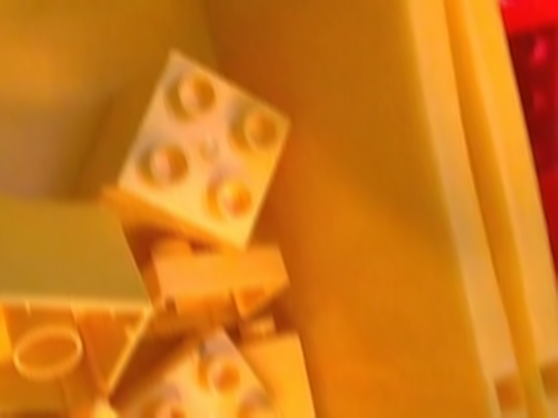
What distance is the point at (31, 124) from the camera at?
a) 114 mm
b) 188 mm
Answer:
b
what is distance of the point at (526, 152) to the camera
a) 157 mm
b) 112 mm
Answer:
a
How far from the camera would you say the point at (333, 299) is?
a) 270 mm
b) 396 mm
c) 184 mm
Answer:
c
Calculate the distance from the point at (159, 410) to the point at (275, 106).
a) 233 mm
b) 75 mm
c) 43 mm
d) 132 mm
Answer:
b
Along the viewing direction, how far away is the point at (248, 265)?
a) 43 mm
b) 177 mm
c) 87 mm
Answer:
b
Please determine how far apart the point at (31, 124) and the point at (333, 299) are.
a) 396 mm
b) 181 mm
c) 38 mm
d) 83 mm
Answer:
d
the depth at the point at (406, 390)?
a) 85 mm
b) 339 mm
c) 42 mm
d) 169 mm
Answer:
d
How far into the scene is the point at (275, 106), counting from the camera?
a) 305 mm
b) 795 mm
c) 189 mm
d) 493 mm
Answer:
c
